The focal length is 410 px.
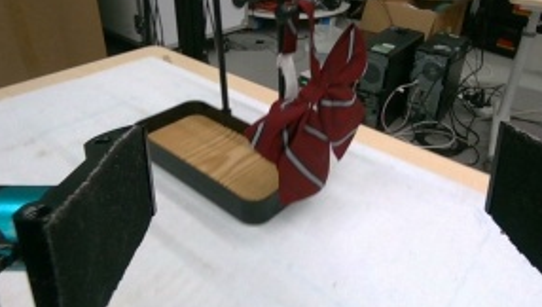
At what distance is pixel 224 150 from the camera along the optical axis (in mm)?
457

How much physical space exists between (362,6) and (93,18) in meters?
1.941

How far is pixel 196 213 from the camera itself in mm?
386

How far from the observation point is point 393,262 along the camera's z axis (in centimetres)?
33.9

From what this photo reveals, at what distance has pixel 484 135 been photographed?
172.6 centimetres

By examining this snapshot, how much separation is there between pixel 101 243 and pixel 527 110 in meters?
2.267

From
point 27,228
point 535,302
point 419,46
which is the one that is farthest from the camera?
point 419,46

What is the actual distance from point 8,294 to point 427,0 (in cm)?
276.9

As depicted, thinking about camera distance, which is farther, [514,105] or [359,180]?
[514,105]

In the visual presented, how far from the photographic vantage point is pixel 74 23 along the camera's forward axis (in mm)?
1900

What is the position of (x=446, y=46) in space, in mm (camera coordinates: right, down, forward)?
(741, -453, 1702)

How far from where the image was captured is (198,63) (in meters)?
0.746

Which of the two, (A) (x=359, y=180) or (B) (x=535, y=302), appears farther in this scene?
(A) (x=359, y=180)

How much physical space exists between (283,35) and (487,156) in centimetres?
140.7

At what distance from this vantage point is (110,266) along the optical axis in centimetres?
7.9

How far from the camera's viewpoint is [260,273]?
1.079ft

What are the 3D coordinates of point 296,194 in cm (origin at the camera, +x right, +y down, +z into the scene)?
(2.2, 3.4, 34.9)

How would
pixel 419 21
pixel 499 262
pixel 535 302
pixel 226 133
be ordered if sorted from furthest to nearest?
pixel 419 21 → pixel 226 133 → pixel 499 262 → pixel 535 302

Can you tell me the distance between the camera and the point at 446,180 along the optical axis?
0.428 metres

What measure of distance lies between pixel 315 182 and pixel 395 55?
138.6 cm

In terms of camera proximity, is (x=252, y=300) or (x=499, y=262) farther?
(x=499, y=262)

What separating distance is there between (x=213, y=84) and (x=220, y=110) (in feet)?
0.476

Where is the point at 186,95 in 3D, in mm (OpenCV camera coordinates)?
(-121, -84, 591)
